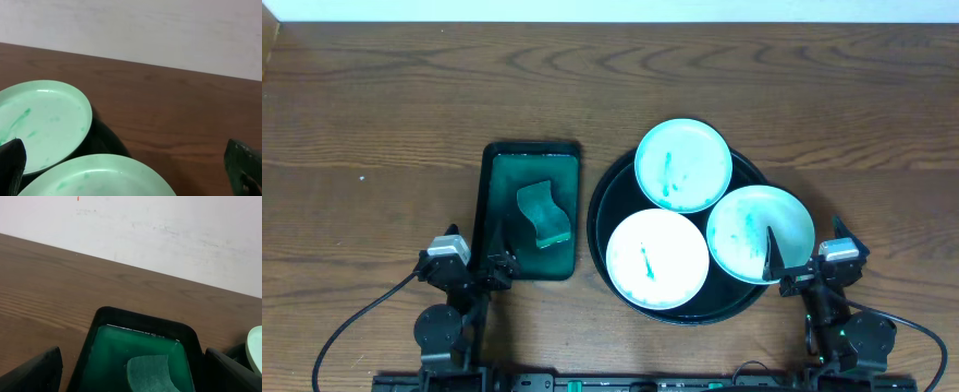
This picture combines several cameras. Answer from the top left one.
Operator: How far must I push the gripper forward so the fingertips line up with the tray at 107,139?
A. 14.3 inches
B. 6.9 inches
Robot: B.
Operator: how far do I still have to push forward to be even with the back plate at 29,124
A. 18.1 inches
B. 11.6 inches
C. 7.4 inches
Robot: C.
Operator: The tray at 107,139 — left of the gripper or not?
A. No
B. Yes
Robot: B.
